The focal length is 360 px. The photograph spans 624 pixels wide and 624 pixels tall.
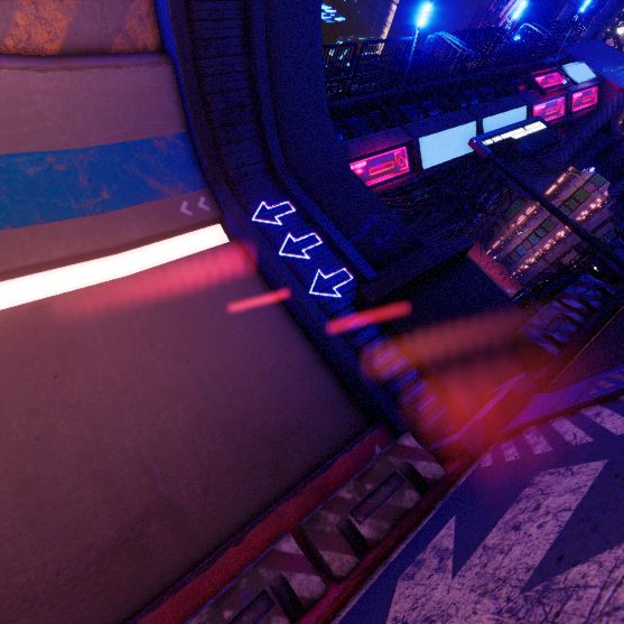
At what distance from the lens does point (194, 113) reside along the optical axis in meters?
9.25

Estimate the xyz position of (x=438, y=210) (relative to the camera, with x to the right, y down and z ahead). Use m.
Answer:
(11.69, -9.46, 33.30)

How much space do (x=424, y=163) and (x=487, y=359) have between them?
10888 millimetres

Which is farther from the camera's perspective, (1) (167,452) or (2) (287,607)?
(1) (167,452)

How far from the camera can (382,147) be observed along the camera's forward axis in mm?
14829

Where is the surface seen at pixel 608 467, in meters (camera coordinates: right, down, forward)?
(2.80, 1.47, 3.46)

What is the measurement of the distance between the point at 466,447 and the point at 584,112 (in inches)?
1137

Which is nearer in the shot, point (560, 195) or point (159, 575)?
point (159, 575)

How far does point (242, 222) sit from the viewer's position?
981cm

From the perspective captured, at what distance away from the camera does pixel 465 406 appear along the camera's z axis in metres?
8.31

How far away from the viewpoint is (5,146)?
24.6 feet

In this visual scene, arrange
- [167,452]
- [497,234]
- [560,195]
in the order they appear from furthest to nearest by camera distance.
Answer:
[497,234] > [560,195] > [167,452]

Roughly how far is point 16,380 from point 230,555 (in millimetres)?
5158

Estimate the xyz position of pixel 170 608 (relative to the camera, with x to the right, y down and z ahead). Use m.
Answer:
(-2.10, 4.39, 5.32)

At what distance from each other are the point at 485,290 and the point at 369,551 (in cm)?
772

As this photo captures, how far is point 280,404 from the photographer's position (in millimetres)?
8201

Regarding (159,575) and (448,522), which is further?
(159,575)

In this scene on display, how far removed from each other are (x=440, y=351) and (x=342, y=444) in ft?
10.9

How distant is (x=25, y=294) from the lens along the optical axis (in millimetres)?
8035

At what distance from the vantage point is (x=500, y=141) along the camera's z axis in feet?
47.5

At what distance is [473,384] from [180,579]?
7135 millimetres

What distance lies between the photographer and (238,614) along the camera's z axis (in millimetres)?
4744

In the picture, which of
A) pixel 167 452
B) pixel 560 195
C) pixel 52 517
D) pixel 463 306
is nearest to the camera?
pixel 52 517
